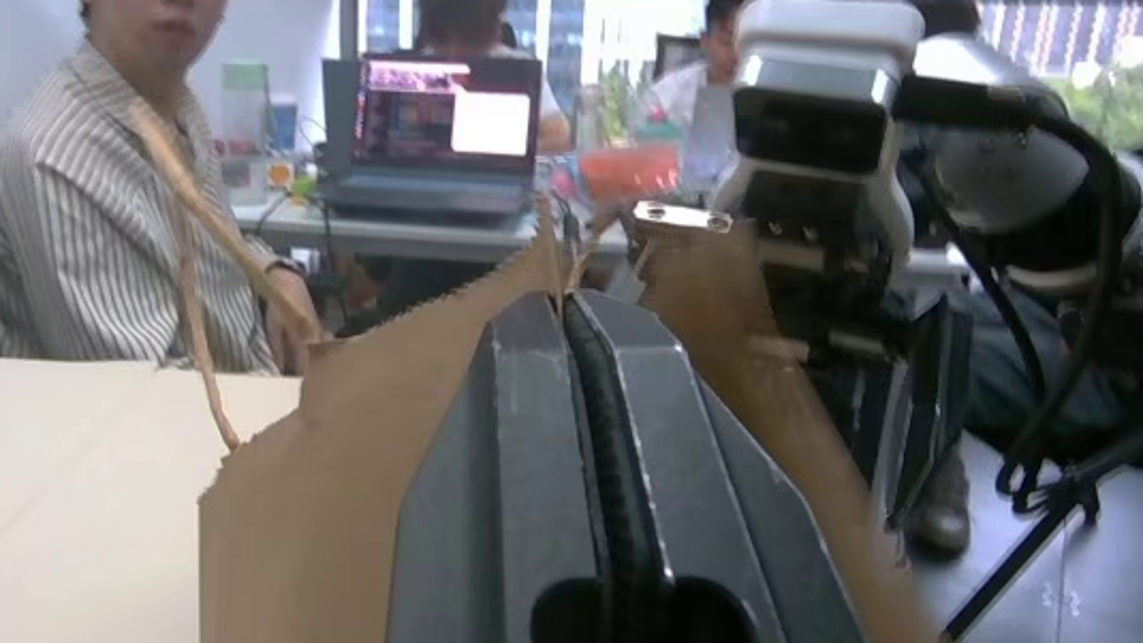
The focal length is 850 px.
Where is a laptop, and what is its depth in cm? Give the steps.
Position in the image: (447, 129)
Endpoints: (353, 133), (535, 140)
Size in the image = √((535 − 353)² + (140 − 133)²) = 182 px
Actual size ≈ 29.5 cm
Distance from the camera = focal length × actual size ÷ size in the image = 850 × 29.5 ÷ 182 = 137.8 cm
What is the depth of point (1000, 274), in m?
0.33
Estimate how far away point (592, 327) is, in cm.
8.3
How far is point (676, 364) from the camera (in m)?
0.08
